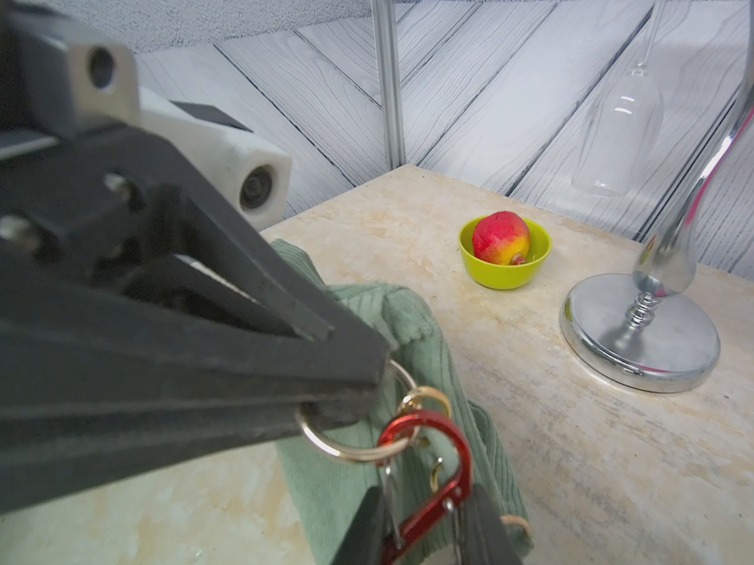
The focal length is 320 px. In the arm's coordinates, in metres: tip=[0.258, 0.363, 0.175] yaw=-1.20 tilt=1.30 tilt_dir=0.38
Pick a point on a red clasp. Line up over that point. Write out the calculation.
Red clasp: pixel (462, 451)
Going straight down, the gripper lands at: (423, 489)
Error right in the image ≈ 0.011 m
Error up in the image ≈ 0.002 m
Image right, in the arm's axes = (cos(yaw), sin(yaw)) = (cos(-1.20), sin(-1.20)) = (0.362, -0.932)
Image up, in the arm's axes = (-sin(yaw), cos(yaw)) = (0.932, 0.362)
Move = error right · image right + error up · image up = 0.011 · (0.362, -0.932) + 0.002 · (0.932, 0.362) = (0.006, -0.010) m
New position = tip + move = (0.258, 0.363) + (0.006, -0.010) = (0.264, 0.353) m
Distance to move = √(0.006² + (-0.010)²) = 0.012 m
Lined up to begin with (within 0.02 m)? 0.012 < 0.02, so yes
